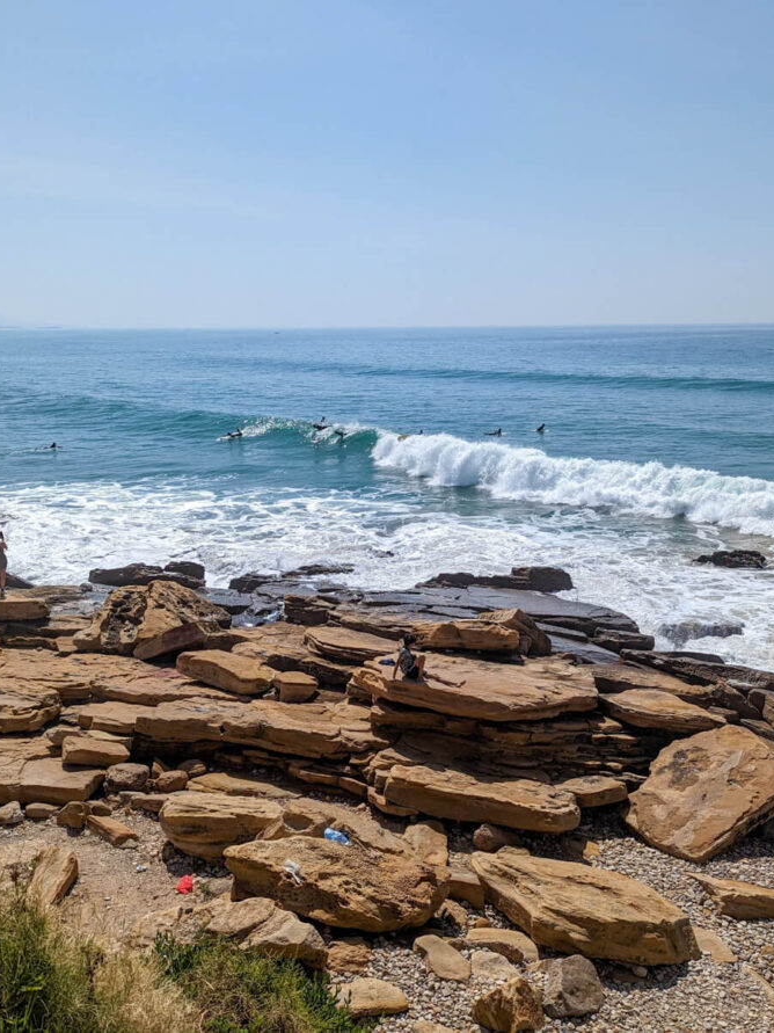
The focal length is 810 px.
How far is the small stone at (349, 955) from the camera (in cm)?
619.9
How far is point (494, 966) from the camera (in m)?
6.223
